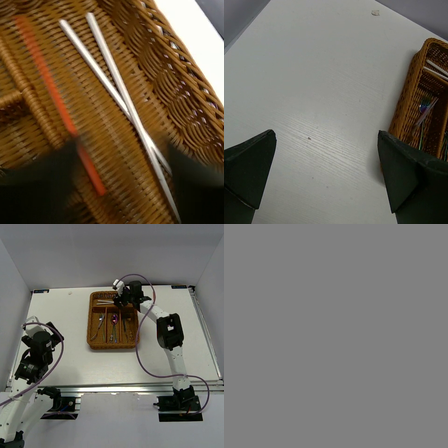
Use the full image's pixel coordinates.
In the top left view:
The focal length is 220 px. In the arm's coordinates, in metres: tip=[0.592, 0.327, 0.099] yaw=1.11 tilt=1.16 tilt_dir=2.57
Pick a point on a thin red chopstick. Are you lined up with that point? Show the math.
Thin red chopstick: pixel (52, 91)
Going straight down, the gripper lands at: (107, 145)
Offset right in the picture: about -0.054 m
Offset up in the picture: about 0.049 m
Picture right, in the arm's axes = (cos(yaw), sin(yaw)) = (cos(1.11), sin(1.11)) = (0.445, 0.896)
Picture up, in the arm's axes = (-sin(yaw), cos(yaw)) = (-0.896, 0.445)
Move = offset right * picture right + offset up * picture up = -0.054 * (0.445, 0.896) + 0.049 * (-0.896, 0.445) = (-0.068, -0.027) m
Goal = tip + move = (0.592, 0.327) + (-0.068, -0.027) = (0.524, 0.300) m
Length of the move = sqrt((-0.068)^2 + (-0.027)^2) = 0.073 m
Lined up (within 0.02 m)? 0.073 >= 0.02, so no
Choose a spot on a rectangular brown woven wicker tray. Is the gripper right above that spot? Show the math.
Rectangular brown woven wicker tray: pixel (186, 86)
Going straight down, the gripper lands at: (107, 145)
Offset right in the picture: about 0.061 m
Offset up in the picture: about 0.049 m
Picture right, in the arm's axes = (cos(yaw), sin(yaw)) = (cos(1.11), sin(1.11)) = (0.445, 0.896)
Picture up, in the arm's axes = (-sin(yaw), cos(yaw)) = (-0.896, 0.445)
Move = offset right * picture right + offset up * picture up = 0.061 * (0.445, 0.896) + 0.049 * (-0.896, 0.445) = (-0.017, 0.076) m
Goal = tip + move = (0.592, 0.327) + (-0.017, 0.076) = (0.575, 0.403) m
Length of the move = sqrt((-0.017)^2 + 0.076^2) = 0.078 m
Lined up (within 0.02 m)? 0.078 >= 0.02, so no
